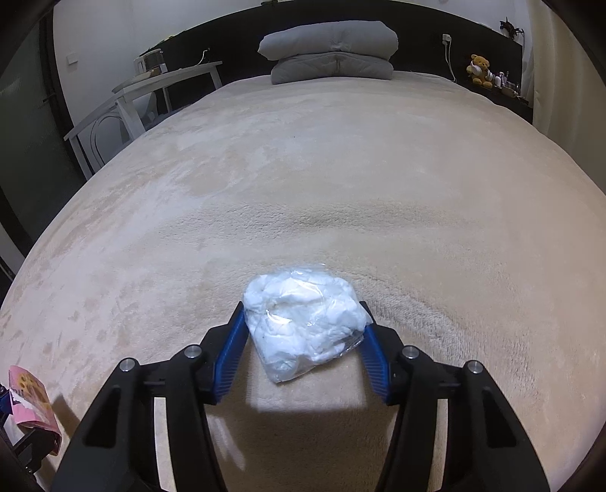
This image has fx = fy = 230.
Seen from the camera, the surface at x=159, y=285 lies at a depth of 14.9cm.
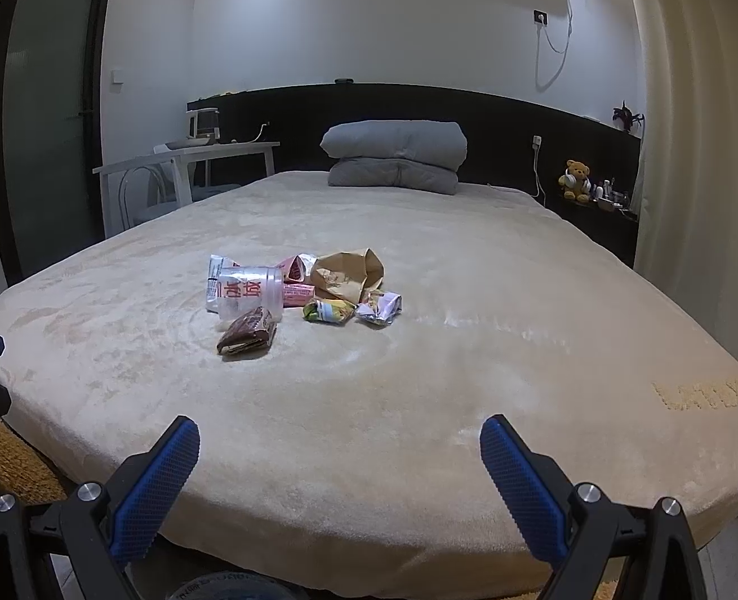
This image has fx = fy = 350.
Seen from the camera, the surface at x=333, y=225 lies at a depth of 79.3cm.
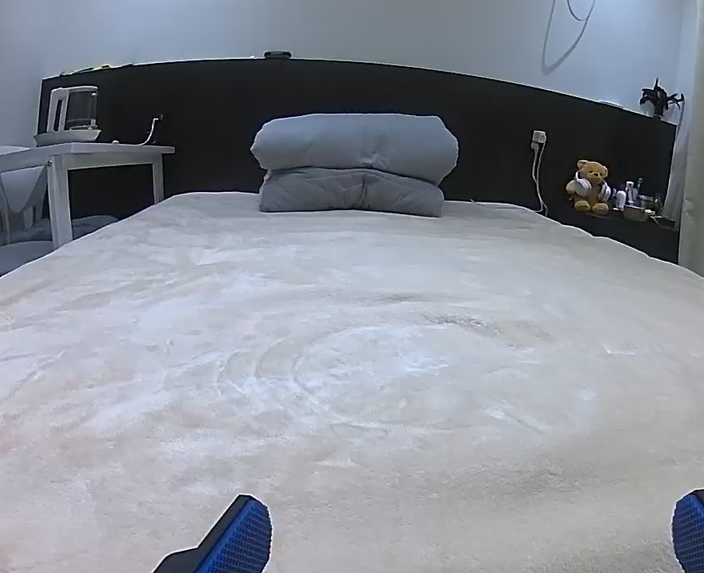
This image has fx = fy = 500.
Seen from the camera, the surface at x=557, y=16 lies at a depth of 204.9cm.
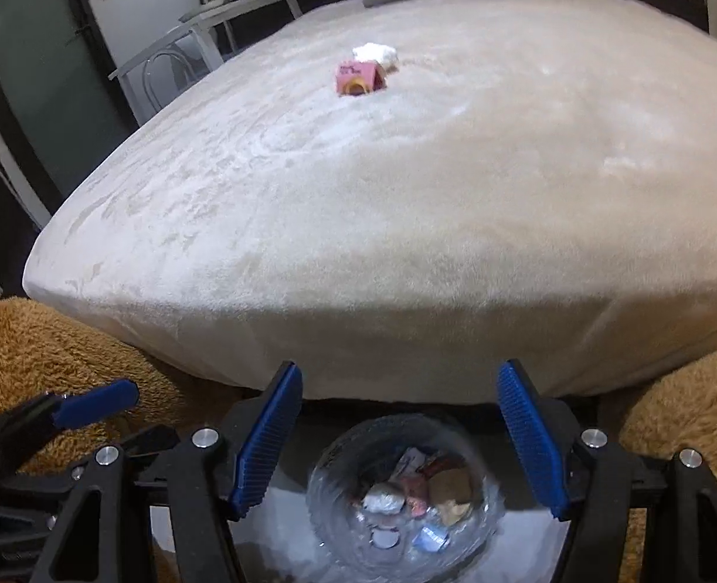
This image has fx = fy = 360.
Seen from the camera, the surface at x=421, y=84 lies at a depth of 33.6cm.
